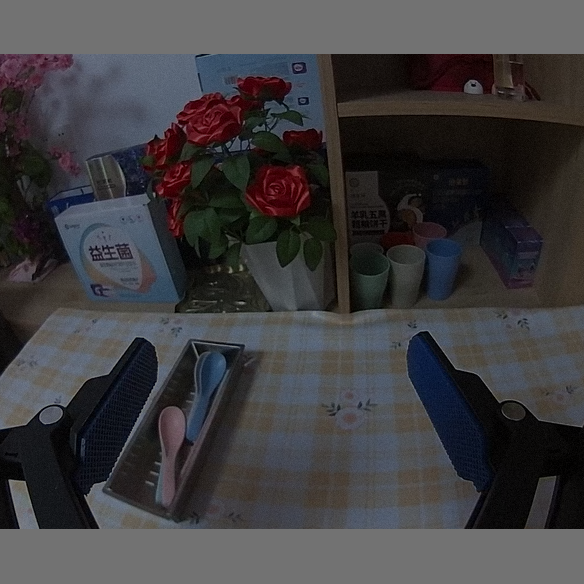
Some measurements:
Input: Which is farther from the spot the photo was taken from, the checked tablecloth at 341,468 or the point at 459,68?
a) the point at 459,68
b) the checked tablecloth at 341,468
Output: a) the point at 459,68
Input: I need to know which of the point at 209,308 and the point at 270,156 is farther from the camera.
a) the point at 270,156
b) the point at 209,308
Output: b) the point at 209,308
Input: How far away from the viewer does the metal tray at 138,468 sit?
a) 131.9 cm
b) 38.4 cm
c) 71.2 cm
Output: b) 38.4 cm
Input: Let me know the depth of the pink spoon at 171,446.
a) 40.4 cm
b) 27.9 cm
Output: a) 40.4 cm
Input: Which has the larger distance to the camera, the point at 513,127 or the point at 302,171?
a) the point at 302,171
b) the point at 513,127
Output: b) the point at 513,127
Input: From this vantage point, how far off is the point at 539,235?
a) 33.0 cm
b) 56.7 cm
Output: b) 56.7 cm
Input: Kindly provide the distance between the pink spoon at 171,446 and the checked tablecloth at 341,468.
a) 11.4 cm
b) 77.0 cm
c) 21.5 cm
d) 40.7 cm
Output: c) 21.5 cm
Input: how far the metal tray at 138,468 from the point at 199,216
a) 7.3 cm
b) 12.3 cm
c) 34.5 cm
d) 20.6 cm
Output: c) 34.5 cm
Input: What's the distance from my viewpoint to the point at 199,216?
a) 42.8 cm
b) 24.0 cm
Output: a) 42.8 cm
